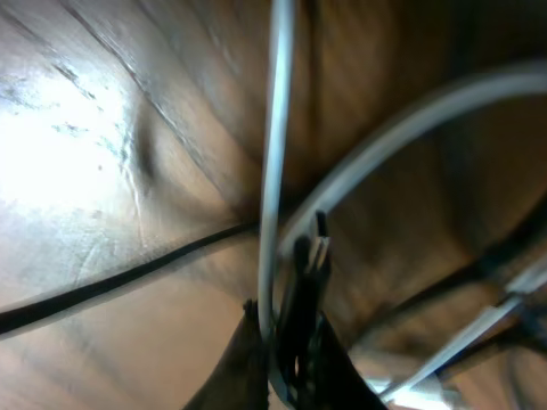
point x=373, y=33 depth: 85 millimetres.
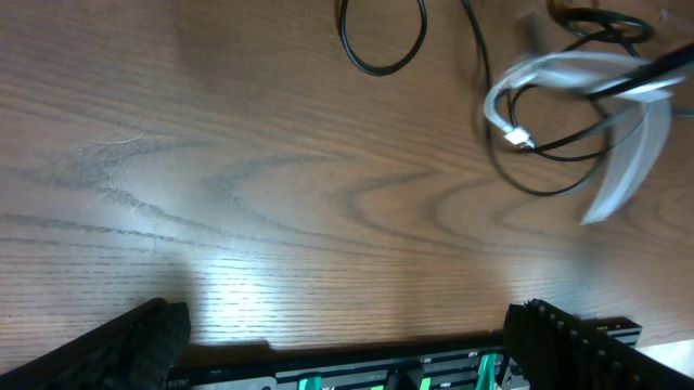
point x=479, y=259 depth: 418 millimetres.
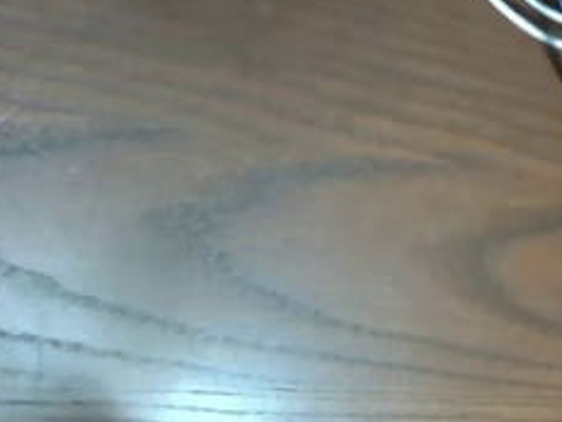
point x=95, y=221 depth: 299 millimetres.
